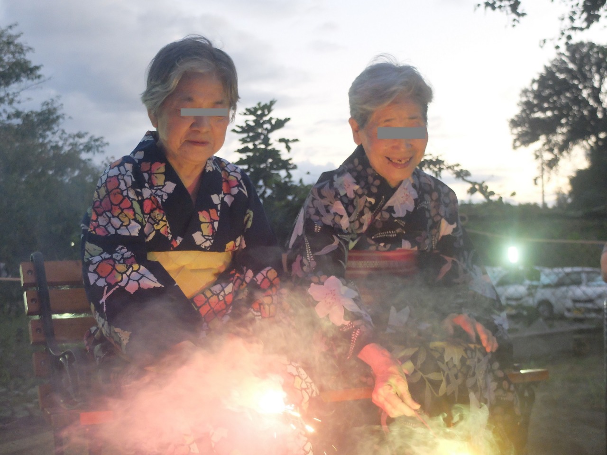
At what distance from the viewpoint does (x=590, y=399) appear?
4.94 metres

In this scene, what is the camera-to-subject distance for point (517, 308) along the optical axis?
23.8 ft

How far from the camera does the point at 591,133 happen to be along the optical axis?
2870 cm

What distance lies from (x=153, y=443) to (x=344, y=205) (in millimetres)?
1281

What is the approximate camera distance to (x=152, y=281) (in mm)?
2053

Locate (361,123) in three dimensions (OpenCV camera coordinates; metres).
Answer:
(0.28, -0.49, 2.58)

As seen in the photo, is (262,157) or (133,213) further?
(262,157)

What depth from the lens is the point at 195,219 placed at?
231cm

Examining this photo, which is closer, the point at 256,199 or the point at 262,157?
the point at 256,199

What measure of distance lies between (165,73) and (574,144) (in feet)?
105

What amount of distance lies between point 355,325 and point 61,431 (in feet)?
3.92

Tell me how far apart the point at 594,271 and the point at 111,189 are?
9.21 m

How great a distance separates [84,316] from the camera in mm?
2660

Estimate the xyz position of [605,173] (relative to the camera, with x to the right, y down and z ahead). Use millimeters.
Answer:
(15409, -2748, 27703)

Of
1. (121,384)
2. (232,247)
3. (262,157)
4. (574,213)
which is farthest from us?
(574,213)

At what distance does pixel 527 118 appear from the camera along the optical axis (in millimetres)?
31047

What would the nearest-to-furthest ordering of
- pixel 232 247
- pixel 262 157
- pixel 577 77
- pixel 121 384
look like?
1. pixel 121 384
2. pixel 232 247
3. pixel 262 157
4. pixel 577 77

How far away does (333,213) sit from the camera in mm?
2490

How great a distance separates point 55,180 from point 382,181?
4.35 metres

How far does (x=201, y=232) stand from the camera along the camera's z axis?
7.58 feet

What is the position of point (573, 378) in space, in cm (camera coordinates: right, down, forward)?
(277, 155, 557)

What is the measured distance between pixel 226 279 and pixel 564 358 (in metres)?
5.58
